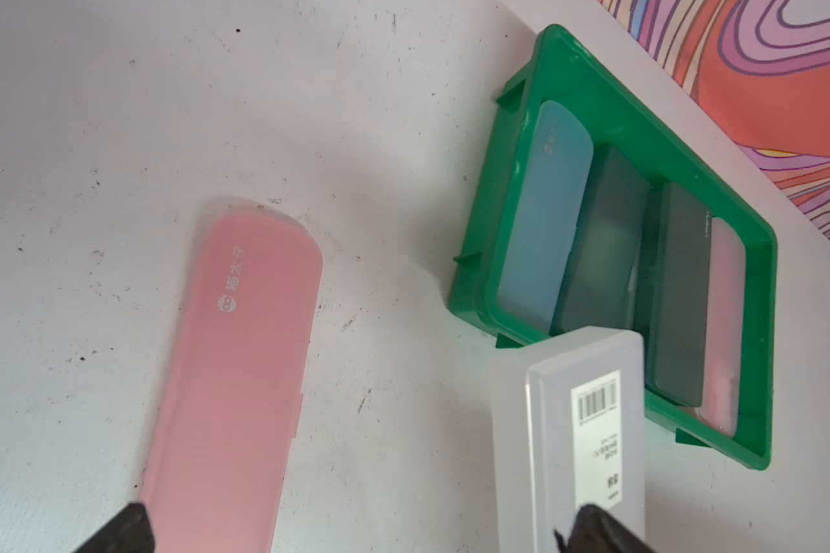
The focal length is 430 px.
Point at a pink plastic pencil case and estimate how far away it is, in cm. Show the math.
Location: (229, 413)
Endpoints: (160, 412), (291, 439)
Span in pixels = sqrt((291 - 160)**2 + (439 - 412)**2) = 134 px
True span ~ 7.4 cm
Depth = focal length * true span / span in pixels = 430 * 7.4 / 134 = 23.7 cm
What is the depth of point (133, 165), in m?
0.256
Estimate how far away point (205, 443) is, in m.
0.235
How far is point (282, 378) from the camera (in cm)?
25.6
